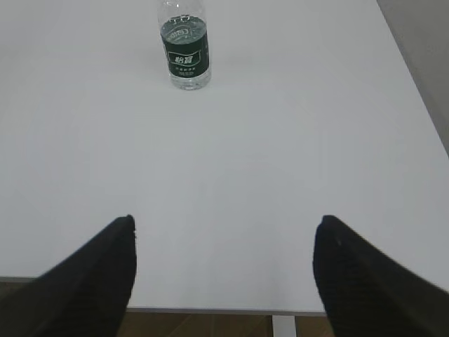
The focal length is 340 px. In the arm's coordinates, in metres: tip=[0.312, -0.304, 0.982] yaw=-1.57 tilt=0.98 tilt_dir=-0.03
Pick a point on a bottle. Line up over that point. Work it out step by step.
Bottle: pixel (181, 17)
Spot straight below the gripper: (207, 315)
Offset right in the picture ~ -0.035 m
Offset up in the picture ~ 0.313 m
Picture right, in the arm's axes = (cos(yaw), sin(yaw)) = (cos(-1.57), sin(-1.57)) = (0.001, -1.000)
Picture up, in the arm's axes = (-sin(yaw), cos(yaw)) = (1.000, 0.001)
Move = offset right * picture right + offset up * picture up = -0.035 * (0.001, -1.000) + 0.313 * (1.000, 0.001) = (0.313, 0.035) m
Goal = tip + move = (0.312, -0.304) + (0.313, 0.035) = (0.625, -0.269) m
Length of the move = sqrt(0.313**2 + 0.035**2) = 0.315 m
Lined up to begin with (within 0.02 m)? 0.315 >= 0.02, so no
